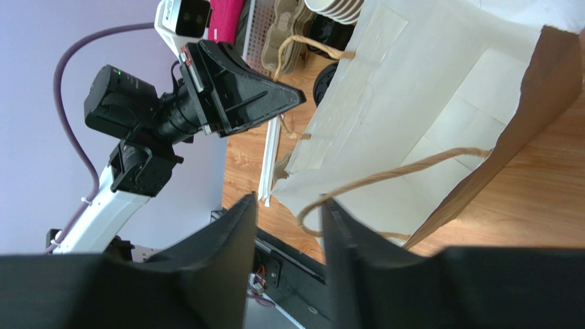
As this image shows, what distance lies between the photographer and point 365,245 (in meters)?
0.080

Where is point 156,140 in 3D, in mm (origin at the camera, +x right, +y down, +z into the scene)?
(-168, -29, 374)

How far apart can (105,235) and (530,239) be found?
0.562 metres

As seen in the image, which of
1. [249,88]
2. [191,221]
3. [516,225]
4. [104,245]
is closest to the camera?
[249,88]

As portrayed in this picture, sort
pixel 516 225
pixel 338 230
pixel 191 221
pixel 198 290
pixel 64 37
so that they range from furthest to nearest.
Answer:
pixel 191 221, pixel 64 37, pixel 516 225, pixel 338 230, pixel 198 290

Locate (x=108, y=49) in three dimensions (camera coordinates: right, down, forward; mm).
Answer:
(-489, -310, 789)

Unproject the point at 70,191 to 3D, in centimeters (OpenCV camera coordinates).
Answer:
(-60.0, 7.6, 80.0)

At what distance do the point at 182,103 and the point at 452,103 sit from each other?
0.362m

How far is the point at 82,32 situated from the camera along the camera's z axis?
74.7cm

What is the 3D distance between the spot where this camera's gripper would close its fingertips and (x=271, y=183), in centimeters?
61.0

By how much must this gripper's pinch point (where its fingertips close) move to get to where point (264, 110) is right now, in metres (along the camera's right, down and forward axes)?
(-0.024, -0.071, 0.152)

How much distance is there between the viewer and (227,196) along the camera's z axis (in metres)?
0.951

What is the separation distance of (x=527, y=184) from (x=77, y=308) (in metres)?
0.449

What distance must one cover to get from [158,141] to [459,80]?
0.406 meters

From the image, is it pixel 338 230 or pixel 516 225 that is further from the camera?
pixel 516 225

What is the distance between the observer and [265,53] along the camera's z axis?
0.677 m

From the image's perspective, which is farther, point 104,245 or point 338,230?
point 104,245

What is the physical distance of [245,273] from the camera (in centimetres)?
10.6

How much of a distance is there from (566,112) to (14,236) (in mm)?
1130

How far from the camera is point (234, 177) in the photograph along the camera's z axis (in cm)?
91.6

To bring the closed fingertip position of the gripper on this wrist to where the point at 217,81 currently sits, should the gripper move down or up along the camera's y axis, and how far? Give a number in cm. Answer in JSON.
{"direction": "up", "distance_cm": 10.3}

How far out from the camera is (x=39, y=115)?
0.730 m

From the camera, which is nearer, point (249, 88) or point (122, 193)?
point (249, 88)

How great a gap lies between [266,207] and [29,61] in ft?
2.212

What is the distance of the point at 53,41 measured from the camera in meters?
0.718

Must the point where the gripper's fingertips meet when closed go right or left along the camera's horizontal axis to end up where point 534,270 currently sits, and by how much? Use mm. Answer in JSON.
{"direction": "right", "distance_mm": 28}

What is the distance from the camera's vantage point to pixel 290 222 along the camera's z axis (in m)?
0.701
